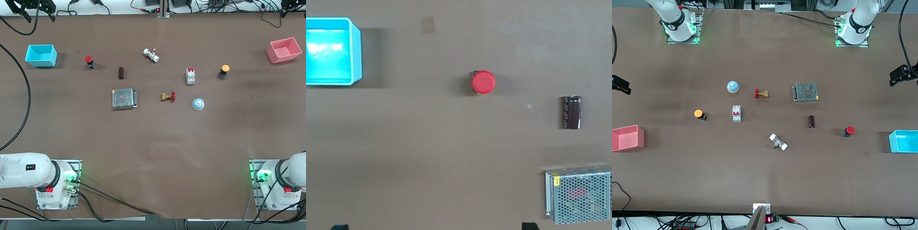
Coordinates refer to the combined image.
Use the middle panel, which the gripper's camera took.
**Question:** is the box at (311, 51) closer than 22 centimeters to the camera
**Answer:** no

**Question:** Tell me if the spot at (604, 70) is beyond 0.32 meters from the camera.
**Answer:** yes

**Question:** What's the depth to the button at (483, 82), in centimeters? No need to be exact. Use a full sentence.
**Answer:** The range from the camera to the button at (483, 82) is 48 centimeters.

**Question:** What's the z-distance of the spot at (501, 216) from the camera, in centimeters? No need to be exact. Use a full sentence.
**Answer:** The distance between the lens and the spot at (501, 216) is 59 centimeters.

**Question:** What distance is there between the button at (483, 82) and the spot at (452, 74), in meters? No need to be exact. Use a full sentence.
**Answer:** The button at (483, 82) and the spot at (452, 74) sit about 0.09 meters from each other.

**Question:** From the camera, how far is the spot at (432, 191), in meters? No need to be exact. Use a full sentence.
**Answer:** The range from the camera to the spot at (432, 191) is 0.58 meters.

